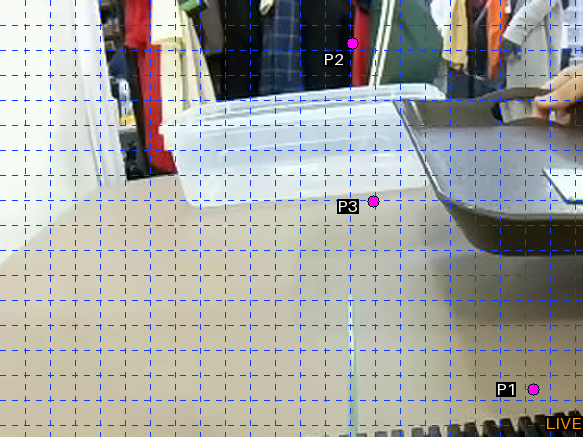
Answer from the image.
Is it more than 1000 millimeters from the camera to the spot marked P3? No.
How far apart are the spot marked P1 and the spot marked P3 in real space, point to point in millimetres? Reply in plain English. Approximately 423 millimeters.
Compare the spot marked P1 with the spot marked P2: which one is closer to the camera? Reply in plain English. It looks like the spot marked P1 is nearer.
